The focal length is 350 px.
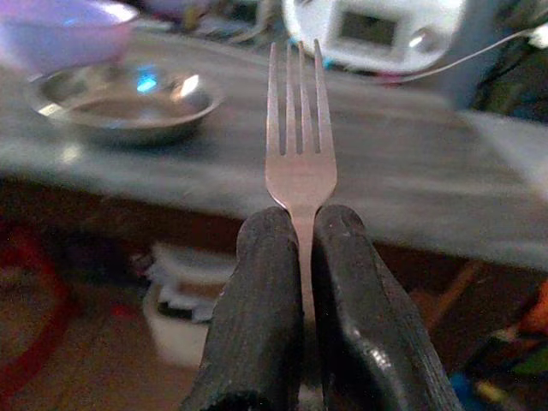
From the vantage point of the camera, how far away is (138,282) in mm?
879

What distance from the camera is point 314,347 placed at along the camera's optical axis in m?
0.075

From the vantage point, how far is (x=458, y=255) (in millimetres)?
235

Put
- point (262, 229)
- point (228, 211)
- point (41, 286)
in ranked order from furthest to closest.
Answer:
point (41, 286) > point (228, 211) > point (262, 229)

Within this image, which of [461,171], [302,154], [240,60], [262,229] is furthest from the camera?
[240,60]

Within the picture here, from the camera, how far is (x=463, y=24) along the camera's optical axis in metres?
0.585

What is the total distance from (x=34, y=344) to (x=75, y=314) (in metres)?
0.105

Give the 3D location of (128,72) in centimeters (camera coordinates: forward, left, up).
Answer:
(33.4, 14.0, 12.6)

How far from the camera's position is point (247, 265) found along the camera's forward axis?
0.069 metres

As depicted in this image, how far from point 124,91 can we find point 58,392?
0.792 meters

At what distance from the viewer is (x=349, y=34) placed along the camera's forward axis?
534 millimetres

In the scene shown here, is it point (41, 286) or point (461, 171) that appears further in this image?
point (41, 286)

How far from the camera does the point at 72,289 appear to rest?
0.878 meters

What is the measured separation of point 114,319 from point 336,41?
86.8cm

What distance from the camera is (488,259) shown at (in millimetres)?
234

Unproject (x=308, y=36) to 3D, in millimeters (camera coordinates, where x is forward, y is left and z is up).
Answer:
(545, -56, 262)

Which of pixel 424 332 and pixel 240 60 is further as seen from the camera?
pixel 240 60

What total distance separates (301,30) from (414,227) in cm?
42.0

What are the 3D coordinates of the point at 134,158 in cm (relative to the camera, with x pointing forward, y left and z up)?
(26.2, 10.5, 3.3)

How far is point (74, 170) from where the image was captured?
24.8cm

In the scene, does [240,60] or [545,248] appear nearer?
[545,248]

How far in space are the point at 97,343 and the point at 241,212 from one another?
33.38 inches

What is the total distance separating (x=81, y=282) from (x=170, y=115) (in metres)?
0.730
